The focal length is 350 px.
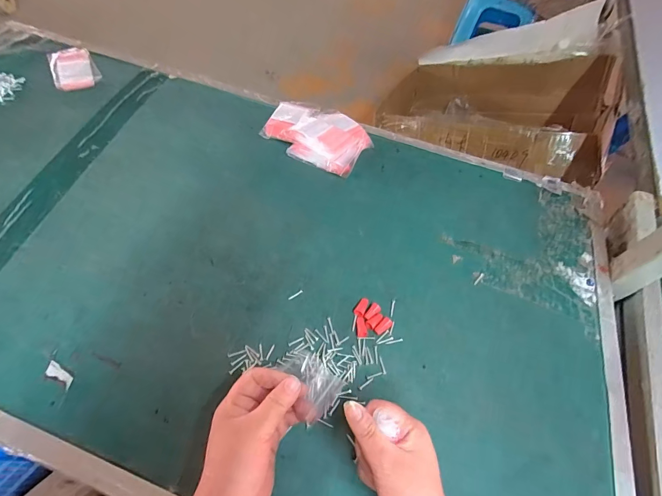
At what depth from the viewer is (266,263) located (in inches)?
18.06

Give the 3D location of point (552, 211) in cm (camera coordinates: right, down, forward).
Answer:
(34.8, -5.8, 54.6)

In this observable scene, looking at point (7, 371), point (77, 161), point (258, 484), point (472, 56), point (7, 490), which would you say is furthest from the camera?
point (472, 56)

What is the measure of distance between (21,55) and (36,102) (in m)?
0.174

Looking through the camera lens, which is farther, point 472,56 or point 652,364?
point 472,56

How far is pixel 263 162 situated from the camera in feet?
1.848

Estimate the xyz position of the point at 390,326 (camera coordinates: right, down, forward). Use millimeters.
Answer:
(71, 92, 412)

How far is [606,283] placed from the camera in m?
0.475

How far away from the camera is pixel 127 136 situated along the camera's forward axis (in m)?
0.579

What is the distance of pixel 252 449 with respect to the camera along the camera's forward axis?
0.270m

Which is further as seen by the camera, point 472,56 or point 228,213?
point 472,56

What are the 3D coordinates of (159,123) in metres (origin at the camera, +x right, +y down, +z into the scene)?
(-0.297, -0.217, 0.606)

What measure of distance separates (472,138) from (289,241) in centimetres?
77.0

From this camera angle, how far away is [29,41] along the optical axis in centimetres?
72.0

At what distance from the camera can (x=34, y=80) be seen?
2.132ft

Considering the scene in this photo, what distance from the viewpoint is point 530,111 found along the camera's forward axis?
1.220m

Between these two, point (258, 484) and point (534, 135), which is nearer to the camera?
point (258, 484)

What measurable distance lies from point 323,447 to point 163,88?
2.202 feet

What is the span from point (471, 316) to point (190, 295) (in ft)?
1.138

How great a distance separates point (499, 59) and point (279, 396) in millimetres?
1306

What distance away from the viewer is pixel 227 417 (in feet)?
0.957

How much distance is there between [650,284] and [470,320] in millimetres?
252

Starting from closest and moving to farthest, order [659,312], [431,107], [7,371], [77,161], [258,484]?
[258,484], [7,371], [659,312], [77,161], [431,107]
